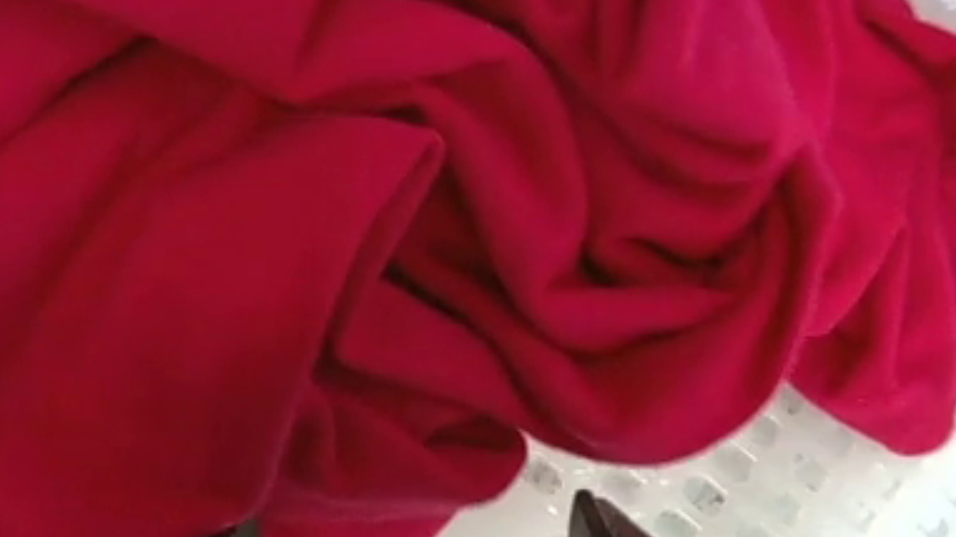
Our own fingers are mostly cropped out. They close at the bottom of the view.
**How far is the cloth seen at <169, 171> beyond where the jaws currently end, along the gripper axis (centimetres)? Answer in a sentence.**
In the pointing direction, the distance still to close between the jaws and the cloth seen at <169, 171> is 1.8 cm.

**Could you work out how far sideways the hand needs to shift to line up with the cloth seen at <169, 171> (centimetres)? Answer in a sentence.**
Seen from the wrist camera, the cloth seen at <169, 171> is offset from the fingertips by 2.9 cm left.

